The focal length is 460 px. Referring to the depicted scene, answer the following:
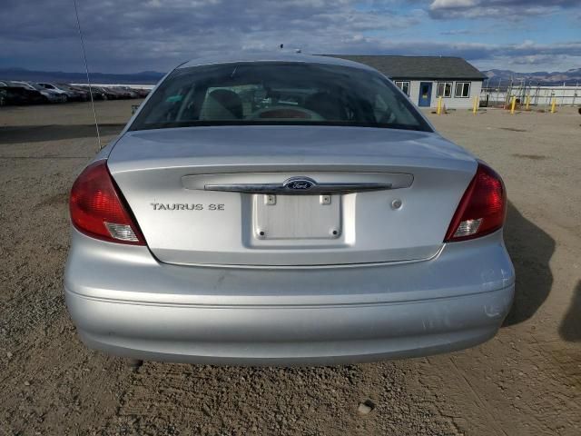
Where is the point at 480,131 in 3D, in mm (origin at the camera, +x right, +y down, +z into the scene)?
(7243, -3302, 17688)

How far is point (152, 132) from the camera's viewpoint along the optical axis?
7.06 feet

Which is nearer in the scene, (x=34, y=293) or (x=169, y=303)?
(x=169, y=303)

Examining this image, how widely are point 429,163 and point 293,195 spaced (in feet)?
1.76

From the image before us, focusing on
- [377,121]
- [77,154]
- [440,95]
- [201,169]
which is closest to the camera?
[201,169]

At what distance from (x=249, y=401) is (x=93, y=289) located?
939mm

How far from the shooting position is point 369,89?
2.86 metres

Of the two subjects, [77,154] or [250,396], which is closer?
[250,396]

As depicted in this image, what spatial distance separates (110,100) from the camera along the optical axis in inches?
1850

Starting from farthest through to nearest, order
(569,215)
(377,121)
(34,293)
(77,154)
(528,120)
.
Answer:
(528,120) > (77,154) > (569,215) > (34,293) > (377,121)

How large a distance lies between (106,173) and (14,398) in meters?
1.26

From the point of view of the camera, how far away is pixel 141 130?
2.24 metres

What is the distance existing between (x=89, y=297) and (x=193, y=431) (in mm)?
763

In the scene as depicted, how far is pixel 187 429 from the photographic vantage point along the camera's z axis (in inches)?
80.2

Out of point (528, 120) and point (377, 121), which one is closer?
point (377, 121)

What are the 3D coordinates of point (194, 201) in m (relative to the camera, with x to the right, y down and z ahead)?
(-0.35, -0.06, 1.72)

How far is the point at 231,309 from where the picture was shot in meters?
1.69

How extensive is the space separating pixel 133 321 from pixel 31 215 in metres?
4.11

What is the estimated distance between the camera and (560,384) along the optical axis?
7.64 ft

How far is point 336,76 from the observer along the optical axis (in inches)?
115

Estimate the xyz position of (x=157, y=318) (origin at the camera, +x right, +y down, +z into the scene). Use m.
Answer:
(-0.49, 0.37, 1.71)

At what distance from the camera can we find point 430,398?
2.24 metres

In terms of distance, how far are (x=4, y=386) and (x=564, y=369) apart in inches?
113
